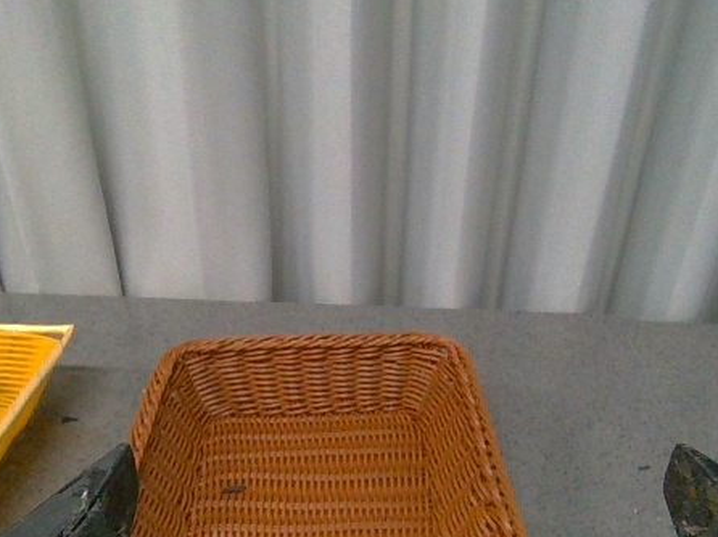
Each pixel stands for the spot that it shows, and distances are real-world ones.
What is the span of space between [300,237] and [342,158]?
0.108 m

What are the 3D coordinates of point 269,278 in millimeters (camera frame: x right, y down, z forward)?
(-103, 13, 736)

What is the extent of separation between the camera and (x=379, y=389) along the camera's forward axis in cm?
53.1

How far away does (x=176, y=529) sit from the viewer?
0.406m

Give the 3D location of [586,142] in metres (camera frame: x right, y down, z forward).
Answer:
(0.221, -0.122, 0.640)

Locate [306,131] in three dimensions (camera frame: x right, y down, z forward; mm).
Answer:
(-53, -137, 654)

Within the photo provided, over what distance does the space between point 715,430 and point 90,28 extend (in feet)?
2.193

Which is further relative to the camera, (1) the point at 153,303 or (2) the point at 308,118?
(1) the point at 153,303

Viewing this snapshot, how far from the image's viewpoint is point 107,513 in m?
0.083

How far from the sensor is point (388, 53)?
0.634m

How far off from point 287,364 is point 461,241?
0.263 meters

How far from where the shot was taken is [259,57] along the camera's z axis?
62.6 cm

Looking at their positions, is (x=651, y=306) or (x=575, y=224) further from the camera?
(x=651, y=306)

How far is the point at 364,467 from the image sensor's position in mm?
470

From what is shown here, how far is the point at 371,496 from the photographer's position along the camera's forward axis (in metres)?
0.445

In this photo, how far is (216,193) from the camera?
0.664 metres

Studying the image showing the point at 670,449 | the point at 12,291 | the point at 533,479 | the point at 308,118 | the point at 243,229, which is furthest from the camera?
the point at 12,291

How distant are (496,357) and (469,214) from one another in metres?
0.153

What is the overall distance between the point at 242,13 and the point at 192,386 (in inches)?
13.40

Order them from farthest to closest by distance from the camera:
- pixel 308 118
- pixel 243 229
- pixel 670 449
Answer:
pixel 243 229
pixel 308 118
pixel 670 449

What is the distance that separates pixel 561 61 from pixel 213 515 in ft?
1.666

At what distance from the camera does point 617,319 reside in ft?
2.333

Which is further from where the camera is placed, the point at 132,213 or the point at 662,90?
the point at 132,213
